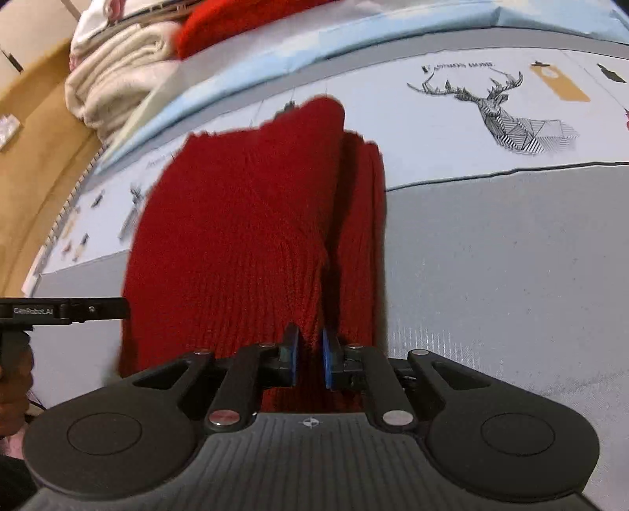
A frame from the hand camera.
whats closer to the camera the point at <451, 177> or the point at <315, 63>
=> point at <451, 177>
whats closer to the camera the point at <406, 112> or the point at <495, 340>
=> point at <495, 340>
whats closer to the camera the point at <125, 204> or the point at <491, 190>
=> point at <491, 190>
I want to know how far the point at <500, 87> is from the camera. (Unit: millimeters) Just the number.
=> 289
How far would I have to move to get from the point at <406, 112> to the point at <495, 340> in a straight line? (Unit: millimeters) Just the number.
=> 294
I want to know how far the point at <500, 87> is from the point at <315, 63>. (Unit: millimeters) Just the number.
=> 397
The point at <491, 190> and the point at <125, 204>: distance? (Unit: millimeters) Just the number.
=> 664
